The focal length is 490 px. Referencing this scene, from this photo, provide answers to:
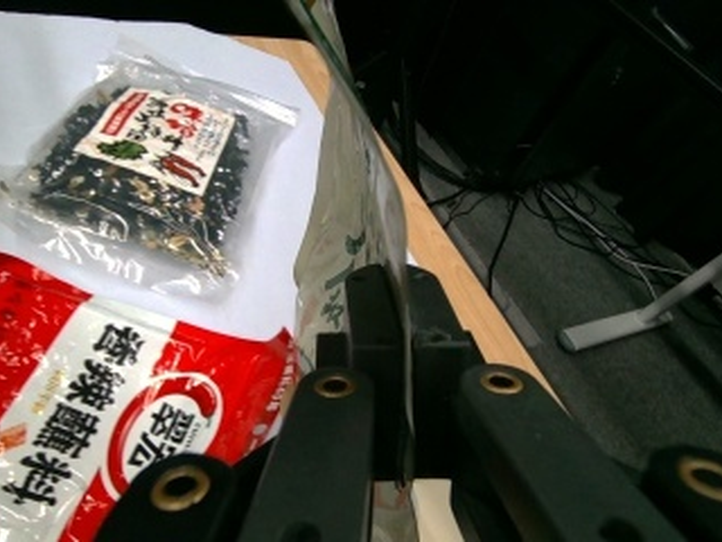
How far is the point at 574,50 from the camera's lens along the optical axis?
1348mm

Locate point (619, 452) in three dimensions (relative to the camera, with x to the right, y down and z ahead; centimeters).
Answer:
(66.6, 46.9, 128.2)

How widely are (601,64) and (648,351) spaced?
0.88 metres

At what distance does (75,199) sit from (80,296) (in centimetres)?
7.6

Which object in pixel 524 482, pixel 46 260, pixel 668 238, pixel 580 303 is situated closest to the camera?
pixel 524 482

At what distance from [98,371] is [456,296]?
0.31 metres

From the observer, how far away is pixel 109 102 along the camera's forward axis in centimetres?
41.7

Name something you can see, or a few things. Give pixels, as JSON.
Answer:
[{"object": "thin sachet", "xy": [346, 204]}]

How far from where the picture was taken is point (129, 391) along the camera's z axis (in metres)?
0.30

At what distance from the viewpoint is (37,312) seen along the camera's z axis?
0.958 feet

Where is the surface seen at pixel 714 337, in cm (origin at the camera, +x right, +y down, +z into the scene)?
(121.3, 22.9, 171.5)

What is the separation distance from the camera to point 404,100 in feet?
5.12

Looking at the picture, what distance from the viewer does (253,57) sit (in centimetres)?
57.7

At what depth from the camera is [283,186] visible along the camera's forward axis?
463 millimetres

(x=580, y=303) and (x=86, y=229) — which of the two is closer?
(x=86, y=229)

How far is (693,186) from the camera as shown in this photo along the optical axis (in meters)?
1.77

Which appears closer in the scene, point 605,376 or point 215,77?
point 215,77

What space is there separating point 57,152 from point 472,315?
0.38 meters
